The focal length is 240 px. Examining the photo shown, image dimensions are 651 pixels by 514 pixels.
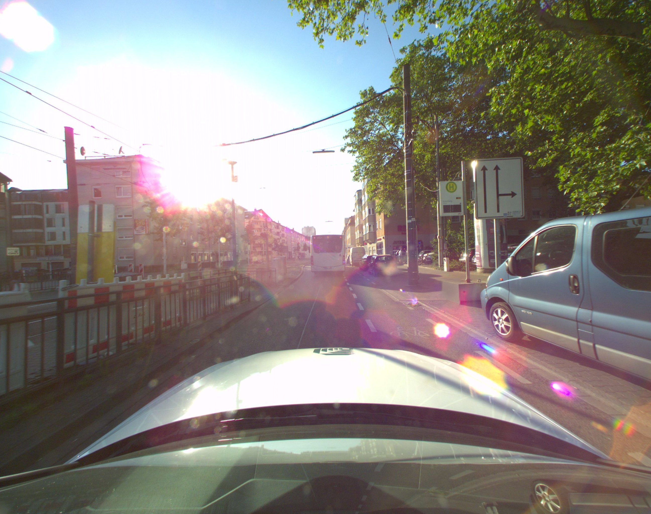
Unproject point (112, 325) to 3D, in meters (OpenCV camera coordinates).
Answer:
(-4.92, 1.56, 5.51)

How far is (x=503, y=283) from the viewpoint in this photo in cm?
410

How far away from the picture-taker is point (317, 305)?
7.55 m

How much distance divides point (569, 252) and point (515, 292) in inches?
42.9

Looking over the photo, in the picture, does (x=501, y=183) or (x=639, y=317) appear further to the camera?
(x=501, y=183)

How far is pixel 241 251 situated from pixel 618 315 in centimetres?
6611

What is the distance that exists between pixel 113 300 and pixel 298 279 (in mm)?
12952

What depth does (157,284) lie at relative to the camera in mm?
4211

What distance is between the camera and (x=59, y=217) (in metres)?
53.6

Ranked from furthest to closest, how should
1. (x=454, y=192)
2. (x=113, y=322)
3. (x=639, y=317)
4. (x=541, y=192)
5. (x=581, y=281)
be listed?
(x=541, y=192)
(x=454, y=192)
(x=113, y=322)
(x=581, y=281)
(x=639, y=317)

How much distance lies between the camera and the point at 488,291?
14.4 ft

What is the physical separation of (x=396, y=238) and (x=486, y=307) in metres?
30.6

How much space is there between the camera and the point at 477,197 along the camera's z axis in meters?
6.64

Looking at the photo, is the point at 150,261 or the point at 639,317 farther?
the point at 150,261

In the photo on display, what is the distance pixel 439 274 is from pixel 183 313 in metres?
13.1

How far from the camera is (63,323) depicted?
273 cm

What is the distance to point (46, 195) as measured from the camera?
55867 mm

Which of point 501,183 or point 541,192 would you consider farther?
point 541,192

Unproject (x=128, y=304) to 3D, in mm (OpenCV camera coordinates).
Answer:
(-6697, 1608, 8092)

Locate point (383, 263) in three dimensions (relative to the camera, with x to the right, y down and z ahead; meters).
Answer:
(3.61, 0.54, 16.62)

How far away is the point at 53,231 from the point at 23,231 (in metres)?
4.92

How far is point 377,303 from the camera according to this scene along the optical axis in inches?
303

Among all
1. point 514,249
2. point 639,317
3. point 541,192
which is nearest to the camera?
point 639,317
